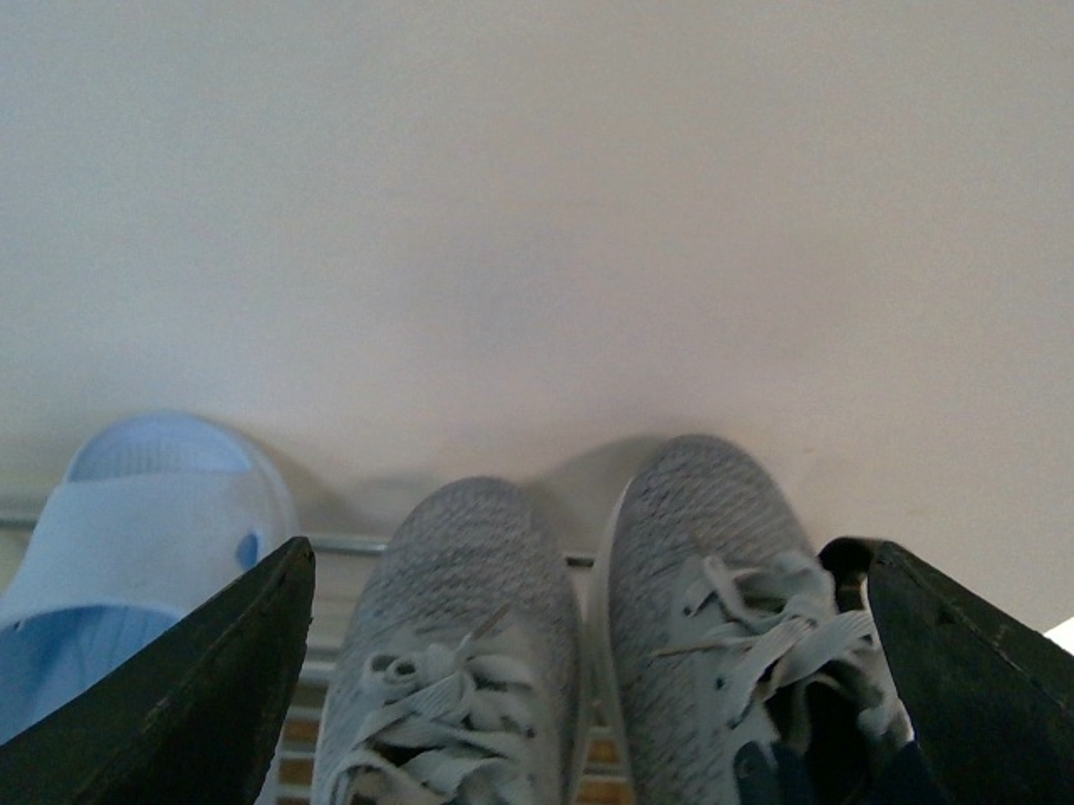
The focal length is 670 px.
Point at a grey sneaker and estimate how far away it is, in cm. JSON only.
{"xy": [453, 705], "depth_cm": 16.9}
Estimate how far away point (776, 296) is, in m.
0.242
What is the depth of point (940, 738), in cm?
8.3
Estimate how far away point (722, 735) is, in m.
0.170
